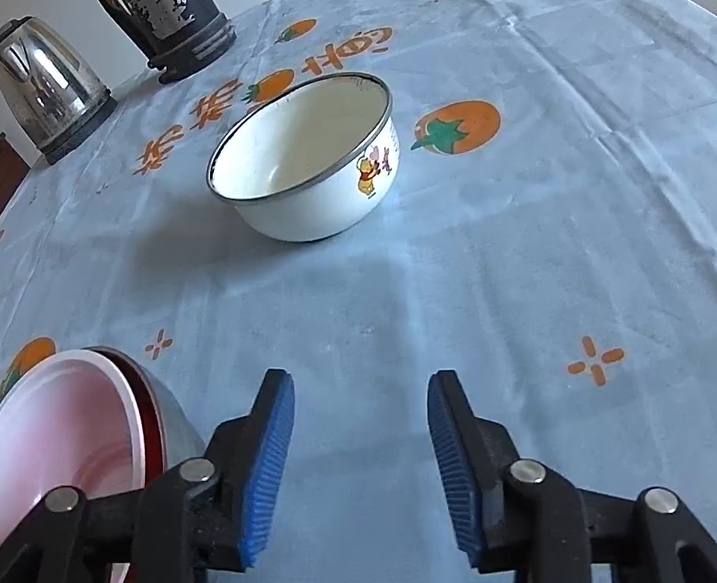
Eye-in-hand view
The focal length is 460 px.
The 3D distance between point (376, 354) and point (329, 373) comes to 2.2 centimeters.
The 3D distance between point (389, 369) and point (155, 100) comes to 53.8 centimeters.
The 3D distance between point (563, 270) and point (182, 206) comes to 27.1 centimeters.
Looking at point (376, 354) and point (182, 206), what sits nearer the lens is point (376, 354).
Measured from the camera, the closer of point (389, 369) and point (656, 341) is point (656, 341).
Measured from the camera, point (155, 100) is 53.8 centimeters away.
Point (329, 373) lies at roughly 19.1 centimeters from the camera.
